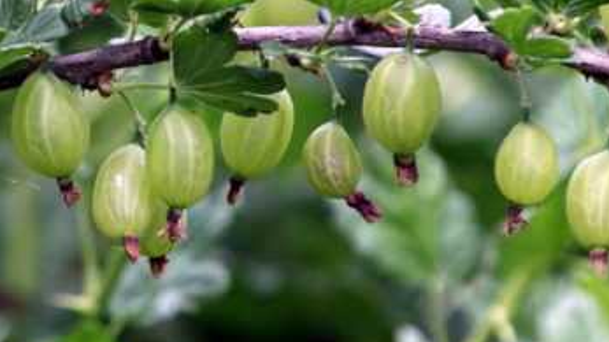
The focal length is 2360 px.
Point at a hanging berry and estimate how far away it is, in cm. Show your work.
Pixel: (179, 163)
Edge pixels: (178, 239), (179, 106)
Size in the image = sqrt((179 - 178)**2 + (239 - 106)**2) = 133 px
Real size ~ 2.6 cm
Depth = focal length * real size / size in the image = 2360 * 2.6 / 133 = 46.1 cm
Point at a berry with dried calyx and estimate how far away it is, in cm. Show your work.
Pixel: (50, 130)
Edge pixels: (35, 72), (69, 204)
Size in the image = sqrt((69 - 35)**2 + (204 - 72)**2) = 136 px
Real size ~ 2.6 cm
Depth = focal length * real size / size in the image = 2360 * 2.6 / 136 = 45.1 cm
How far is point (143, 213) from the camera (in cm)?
46.2
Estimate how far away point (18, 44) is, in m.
0.438
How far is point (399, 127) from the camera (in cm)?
45.3
